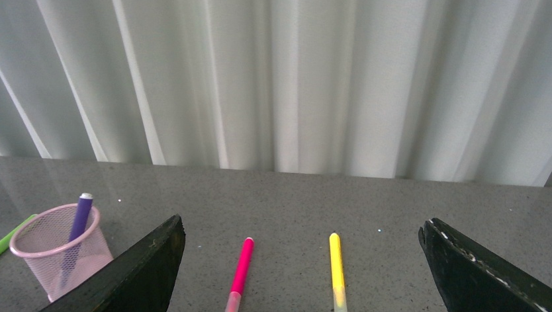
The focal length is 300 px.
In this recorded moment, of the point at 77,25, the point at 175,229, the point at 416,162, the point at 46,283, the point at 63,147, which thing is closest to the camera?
the point at 175,229

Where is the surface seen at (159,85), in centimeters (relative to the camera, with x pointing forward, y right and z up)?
(63.5, -25.1, 15.1)

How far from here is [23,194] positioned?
640 millimetres

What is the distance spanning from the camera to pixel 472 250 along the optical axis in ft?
0.258

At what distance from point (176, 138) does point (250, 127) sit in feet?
0.605

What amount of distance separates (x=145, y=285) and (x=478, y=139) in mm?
720

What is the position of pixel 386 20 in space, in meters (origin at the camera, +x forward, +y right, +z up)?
(0.515, 0.192, 0.237)

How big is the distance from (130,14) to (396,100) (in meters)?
0.529

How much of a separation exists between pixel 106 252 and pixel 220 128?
0.336 metres

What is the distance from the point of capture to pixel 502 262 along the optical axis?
0.241 ft

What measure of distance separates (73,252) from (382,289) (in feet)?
1.360

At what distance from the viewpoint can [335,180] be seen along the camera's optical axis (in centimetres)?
66.4

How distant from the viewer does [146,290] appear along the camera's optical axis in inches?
2.99

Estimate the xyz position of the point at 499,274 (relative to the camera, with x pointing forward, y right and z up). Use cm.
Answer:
(6.9, 5.4, -2.9)

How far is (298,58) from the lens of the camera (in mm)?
551

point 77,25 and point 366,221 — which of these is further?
point 77,25

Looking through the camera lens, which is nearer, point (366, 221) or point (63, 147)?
point (366, 221)

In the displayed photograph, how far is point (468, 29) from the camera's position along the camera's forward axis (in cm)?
52.6

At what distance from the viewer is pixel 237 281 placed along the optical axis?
1.346 feet

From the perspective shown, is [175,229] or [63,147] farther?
[63,147]

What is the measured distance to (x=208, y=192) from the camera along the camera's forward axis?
0.635 meters

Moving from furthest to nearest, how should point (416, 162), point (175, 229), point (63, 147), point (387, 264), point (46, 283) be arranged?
point (63, 147) → point (416, 162) → point (387, 264) → point (46, 283) → point (175, 229)

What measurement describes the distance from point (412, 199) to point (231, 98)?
1.409 ft
